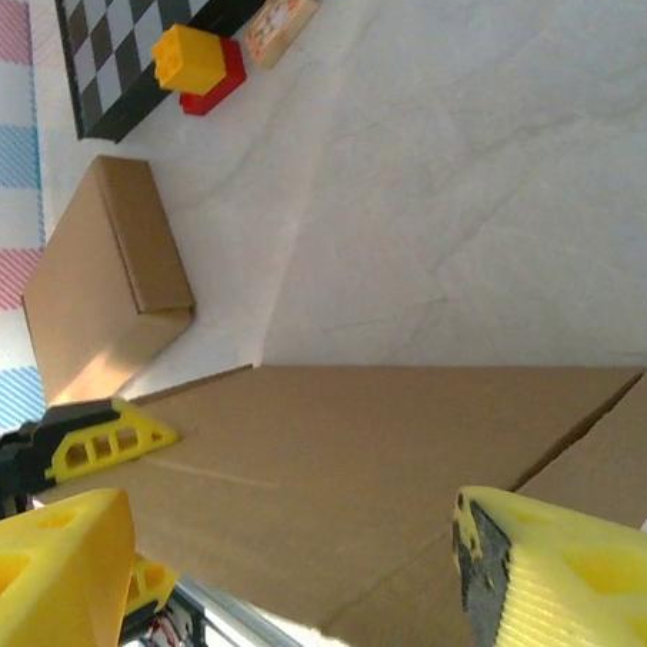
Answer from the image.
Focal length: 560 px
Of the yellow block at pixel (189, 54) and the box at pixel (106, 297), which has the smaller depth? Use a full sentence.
Checking the yellow block at pixel (189, 54) against the box at pixel (106, 297), the one with less depth is the yellow block.

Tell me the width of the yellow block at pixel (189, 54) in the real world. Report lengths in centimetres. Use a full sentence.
The real-world width of the yellow block at pixel (189, 54) is close to 5.2 centimetres.

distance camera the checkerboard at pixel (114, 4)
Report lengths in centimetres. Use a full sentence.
The checkerboard at pixel (114, 4) has a depth from the camera of 48.5 centimetres.

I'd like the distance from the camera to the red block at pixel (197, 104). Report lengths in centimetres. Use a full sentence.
The red block at pixel (197, 104) appears at a camera distance of 45.2 centimetres.

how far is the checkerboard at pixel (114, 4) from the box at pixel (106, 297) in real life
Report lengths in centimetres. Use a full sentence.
The distance from the box at pixel (106, 297) to the checkerboard at pixel (114, 4) is 25.7 centimetres.

